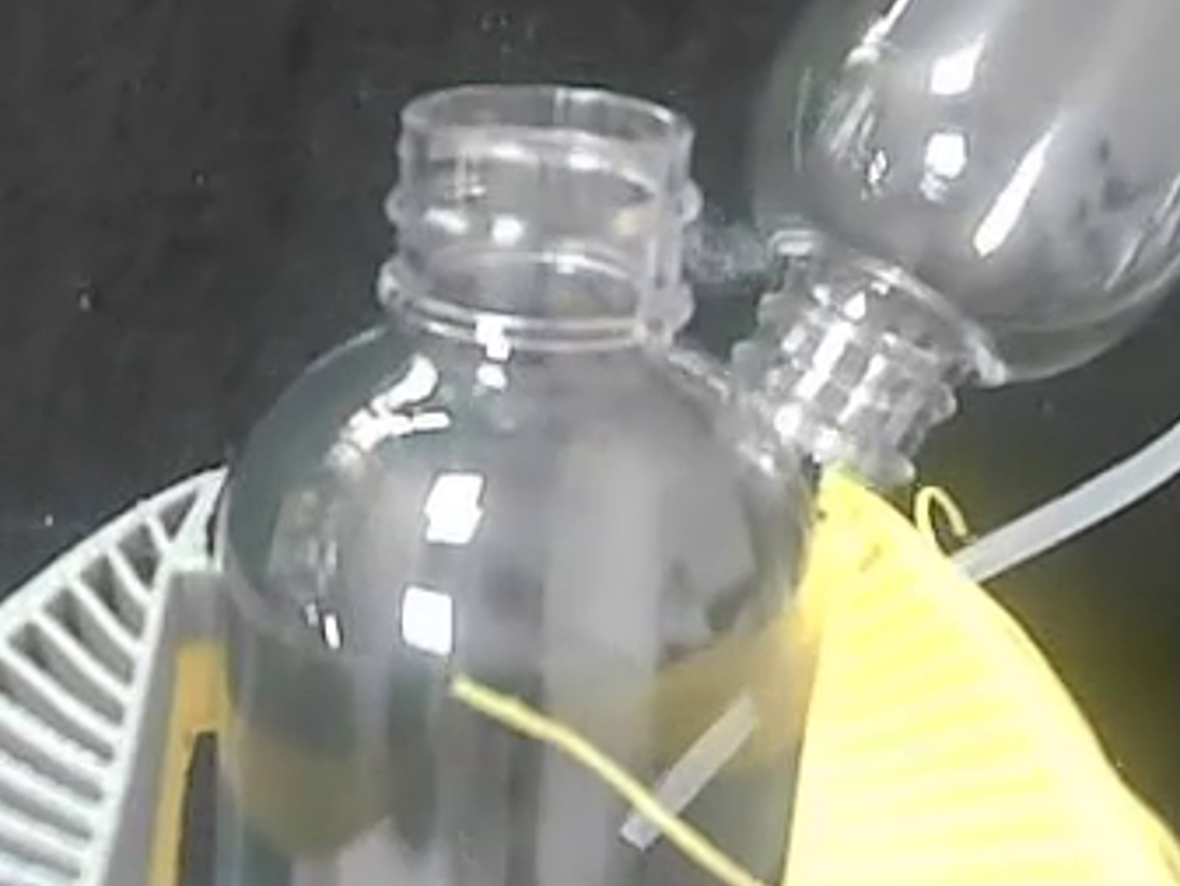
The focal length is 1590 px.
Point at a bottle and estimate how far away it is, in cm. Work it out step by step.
Location: (519, 495)
Opposite edges: (224, 620), (798, 629)
Apparent size = sqrt((798 - 224)**2 + (629 - 620)**2) = 574 px
Actual size ~ 4.0 cm
Depth = focal length * actual size / apparent size = 1590 * 4.0 / 574 = 11.1 cm
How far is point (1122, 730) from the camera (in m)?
0.154
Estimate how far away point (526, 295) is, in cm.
11.0
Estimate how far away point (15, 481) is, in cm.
17.1
